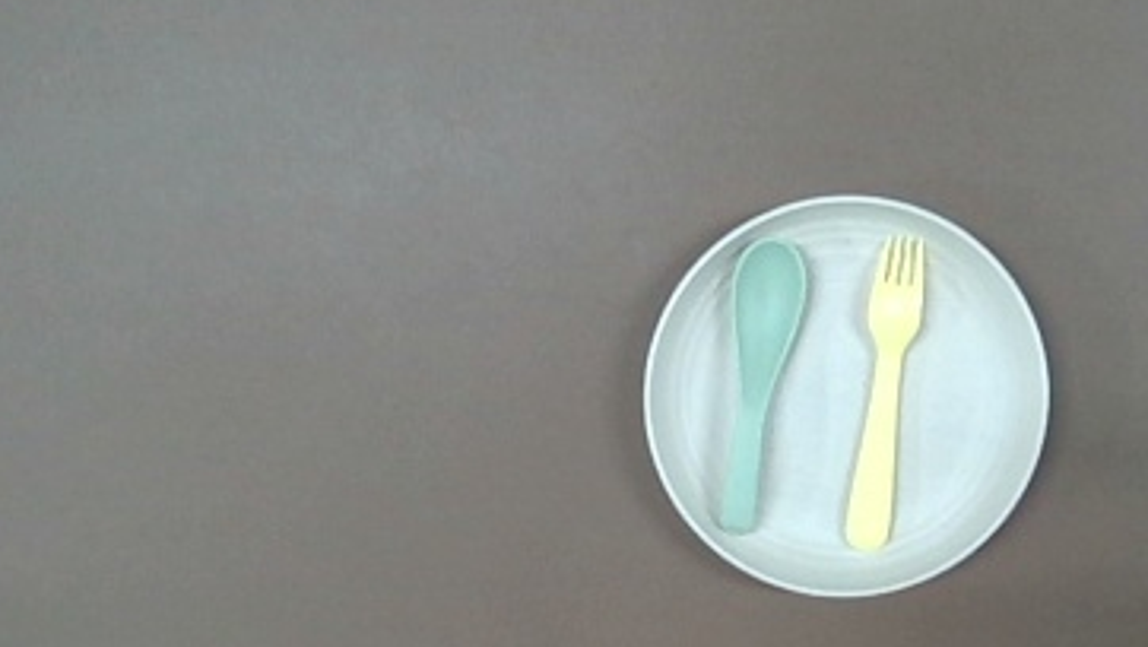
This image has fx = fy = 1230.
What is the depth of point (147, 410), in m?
0.644
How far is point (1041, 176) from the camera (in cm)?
61.1
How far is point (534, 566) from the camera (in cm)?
65.2
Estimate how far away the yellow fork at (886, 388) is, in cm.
62.3
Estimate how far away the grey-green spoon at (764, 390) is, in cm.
62.7
